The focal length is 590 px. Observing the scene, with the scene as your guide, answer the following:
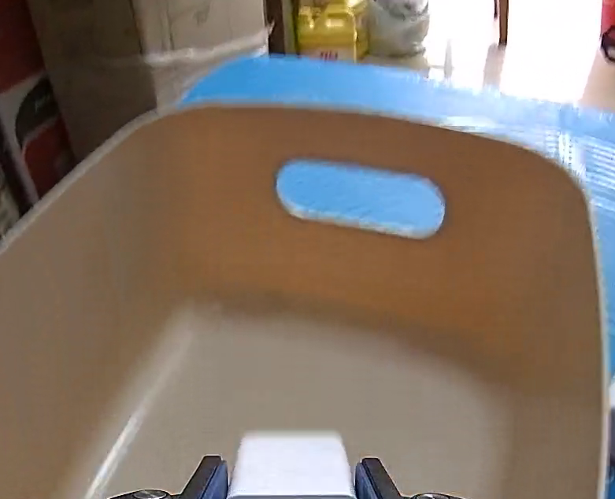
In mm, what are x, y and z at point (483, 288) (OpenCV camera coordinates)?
(82, 17, 266)

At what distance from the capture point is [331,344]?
30.1 centimetres

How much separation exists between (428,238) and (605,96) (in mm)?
1567

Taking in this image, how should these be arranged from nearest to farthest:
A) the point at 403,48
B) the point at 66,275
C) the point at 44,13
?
the point at 66,275 → the point at 44,13 → the point at 403,48

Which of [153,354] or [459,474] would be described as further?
[153,354]

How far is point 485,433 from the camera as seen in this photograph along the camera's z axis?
9.91 inches

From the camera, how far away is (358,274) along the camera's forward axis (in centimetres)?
29.4

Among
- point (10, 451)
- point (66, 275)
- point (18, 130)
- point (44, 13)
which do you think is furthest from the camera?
point (18, 130)

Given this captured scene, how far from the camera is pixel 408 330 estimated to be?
295 millimetres

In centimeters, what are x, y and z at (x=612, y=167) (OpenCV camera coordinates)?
(24.0, -7.2, 42.2)

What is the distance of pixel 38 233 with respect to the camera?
0.210 meters

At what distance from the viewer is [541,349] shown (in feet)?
0.741

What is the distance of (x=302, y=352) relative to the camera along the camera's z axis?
11.75 inches

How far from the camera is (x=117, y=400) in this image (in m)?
0.268

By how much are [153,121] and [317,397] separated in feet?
0.495

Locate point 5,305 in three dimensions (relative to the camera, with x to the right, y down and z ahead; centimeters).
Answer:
(-11.2, 1.8, 19.7)

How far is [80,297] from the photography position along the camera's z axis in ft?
0.782

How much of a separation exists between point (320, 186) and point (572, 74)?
154.7 cm

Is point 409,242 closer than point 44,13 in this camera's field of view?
Yes

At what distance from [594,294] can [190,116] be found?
18.9 cm

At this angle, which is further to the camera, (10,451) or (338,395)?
(338,395)

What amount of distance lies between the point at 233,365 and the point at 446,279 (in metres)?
0.115

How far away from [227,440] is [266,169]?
0.420 feet
